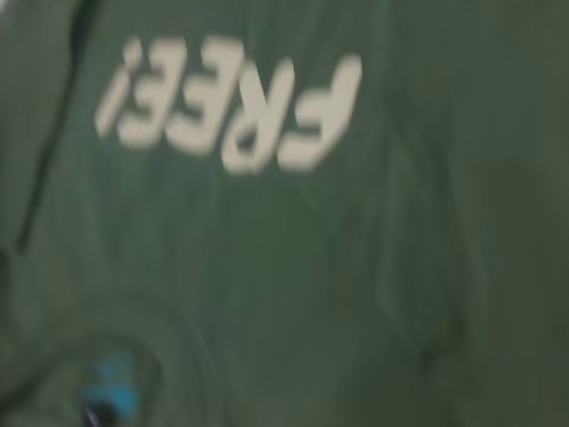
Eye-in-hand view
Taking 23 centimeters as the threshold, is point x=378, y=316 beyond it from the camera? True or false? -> true
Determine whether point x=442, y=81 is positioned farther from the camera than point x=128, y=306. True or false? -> false
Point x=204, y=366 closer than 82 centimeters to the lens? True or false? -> true
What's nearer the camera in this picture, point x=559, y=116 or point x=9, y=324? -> That would be point x=559, y=116.
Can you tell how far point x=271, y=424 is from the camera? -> 33.7 centimeters, roughly.
